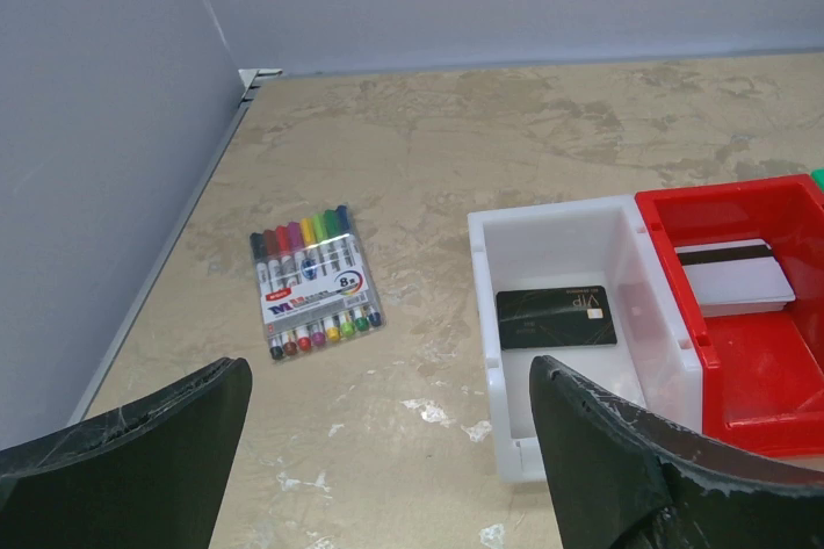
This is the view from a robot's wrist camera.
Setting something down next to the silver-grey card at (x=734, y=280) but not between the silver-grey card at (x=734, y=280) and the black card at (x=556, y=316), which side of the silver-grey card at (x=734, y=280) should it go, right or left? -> right
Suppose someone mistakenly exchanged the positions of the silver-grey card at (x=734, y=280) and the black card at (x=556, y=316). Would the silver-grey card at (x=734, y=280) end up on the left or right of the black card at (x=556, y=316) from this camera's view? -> left
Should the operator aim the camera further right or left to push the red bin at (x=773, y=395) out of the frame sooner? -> left
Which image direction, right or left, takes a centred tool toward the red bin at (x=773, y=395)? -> right
